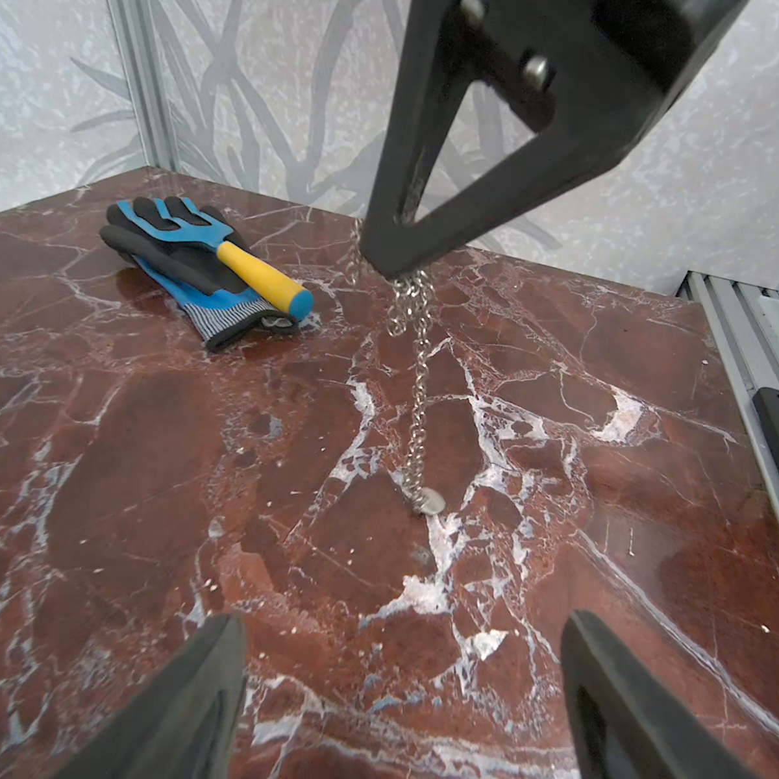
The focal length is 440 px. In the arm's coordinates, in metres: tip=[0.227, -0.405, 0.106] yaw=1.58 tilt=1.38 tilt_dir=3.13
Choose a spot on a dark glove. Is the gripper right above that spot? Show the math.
Dark glove: pixel (209, 290)
Spot straight below the gripper: (378, 771)
Offset right in the image ≈ -0.149 m
Offset up in the image ≈ 0.285 m
Image right, in the arm's axes = (cos(yaw), sin(yaw)) = (cos(1.58), sin(1.58)) = (-0.009, 1.000)
Image up, in the arm's axes = (-sin(yaw), cos(yaw)) = (-1.000, -0.009)
Move = offset right × image right + offset up × image up = -0.149 × (-0.009, 1.000) + 0.285 × (-1.000, -0.009) = (-0.284, -0.152) m
Goal = tip + move = (0.227, -0.405) + (-0.284, -0.152) = (-0.057, -0.557) m
Length of the move = √((-0.284)² + (-0.152)²) = 0.322 m
Lined up (within 0.02 m)? 0.322 ≥ 0.02, so no
